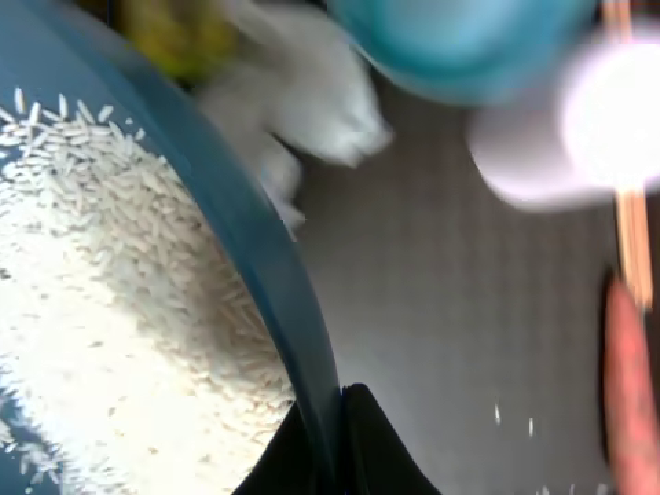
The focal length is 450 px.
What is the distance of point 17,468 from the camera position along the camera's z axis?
13.4 centimetres

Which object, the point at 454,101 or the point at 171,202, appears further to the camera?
the point at 454,101

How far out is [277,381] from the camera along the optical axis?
0.108 m

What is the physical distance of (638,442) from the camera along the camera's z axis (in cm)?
23.7

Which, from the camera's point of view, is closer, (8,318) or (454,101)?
(8,318)

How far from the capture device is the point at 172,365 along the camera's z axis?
115 millimetres

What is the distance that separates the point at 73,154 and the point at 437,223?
0.619 ft

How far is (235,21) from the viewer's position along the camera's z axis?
0.237 metres

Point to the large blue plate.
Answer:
[54,151]

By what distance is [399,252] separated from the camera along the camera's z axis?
9.88 inches

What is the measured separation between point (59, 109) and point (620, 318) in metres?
0.266

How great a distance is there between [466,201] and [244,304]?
176mm

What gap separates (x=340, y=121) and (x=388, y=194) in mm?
49

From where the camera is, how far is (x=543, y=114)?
0.169 metres

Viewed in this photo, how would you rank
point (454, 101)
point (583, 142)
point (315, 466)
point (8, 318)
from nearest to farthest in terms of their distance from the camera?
point (315, 466), point (8, 318), point (583, 142), point (454, 101)

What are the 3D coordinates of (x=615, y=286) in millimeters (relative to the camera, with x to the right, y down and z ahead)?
(156, 21, 242)

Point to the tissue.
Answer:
[299, 95]

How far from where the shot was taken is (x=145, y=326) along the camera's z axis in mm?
114

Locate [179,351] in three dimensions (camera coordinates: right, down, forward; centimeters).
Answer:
(-3.8, 2.7, 11.4)
